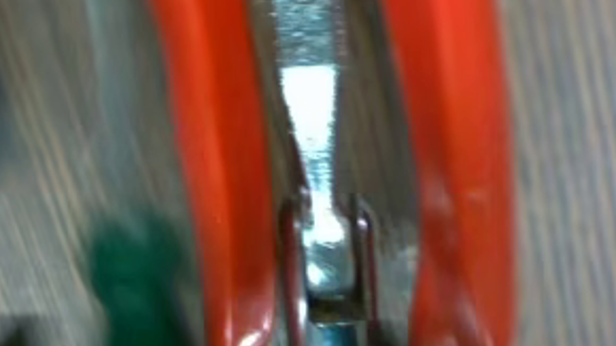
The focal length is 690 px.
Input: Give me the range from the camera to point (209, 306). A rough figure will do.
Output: about 10 cm
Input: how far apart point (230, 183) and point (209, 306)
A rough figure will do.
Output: about 2 cm
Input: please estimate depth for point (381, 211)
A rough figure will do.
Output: about 12 cm
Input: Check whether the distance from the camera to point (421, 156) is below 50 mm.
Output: no
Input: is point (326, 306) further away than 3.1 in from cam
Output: yes
